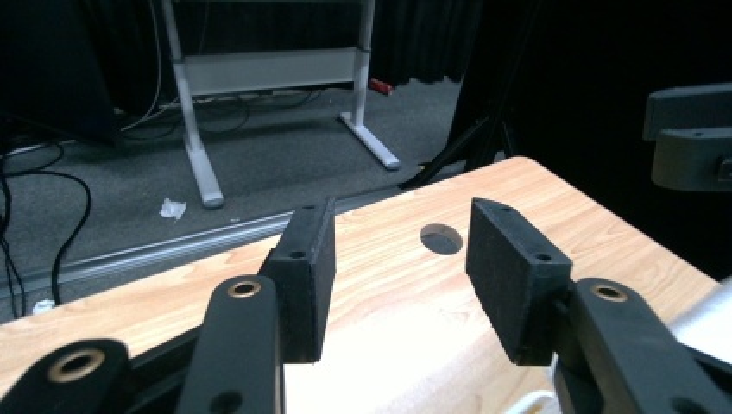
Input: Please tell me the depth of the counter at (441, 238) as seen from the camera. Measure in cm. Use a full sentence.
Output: Relative to the camera, the counter at (441, 238) sits at a depth of 43 cm.
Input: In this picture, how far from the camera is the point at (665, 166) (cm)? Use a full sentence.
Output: The camera sees the point at (665, 166) at a depth of 17 cm.
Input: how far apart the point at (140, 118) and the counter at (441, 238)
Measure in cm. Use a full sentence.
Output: In the real scene, the point at (140, 118) and the counter at (441, 238) are separated by 168 cm, point to point.
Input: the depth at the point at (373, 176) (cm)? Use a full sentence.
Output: The scene depth at the point at (373, 176) is 155 cm.
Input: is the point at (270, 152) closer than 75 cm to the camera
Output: nope
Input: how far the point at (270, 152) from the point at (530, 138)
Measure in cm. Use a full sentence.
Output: The straight-line distance between the point at (270, 152) and the point at (530, 138) is 105 cm.
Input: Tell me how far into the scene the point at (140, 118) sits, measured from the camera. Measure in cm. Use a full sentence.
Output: Measured from the camera, the point at (140, 118) is 164 cm away.
